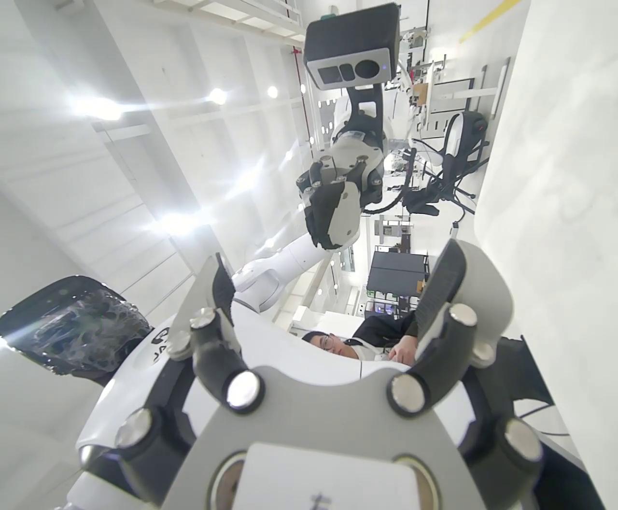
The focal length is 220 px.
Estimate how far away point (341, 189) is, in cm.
17.2
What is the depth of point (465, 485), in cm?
4.5
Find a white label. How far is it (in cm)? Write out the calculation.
Pixel: (280, 477)
Endpoints: (241, 476), (414, 476)
Size in the image = 414 − 241 = 173 px
True size ≈ 3.7 cm
Depth = focal length × true size / size in the image = 220 × 3.7 / 173 = 4.7 cm
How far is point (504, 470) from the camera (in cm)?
5.1
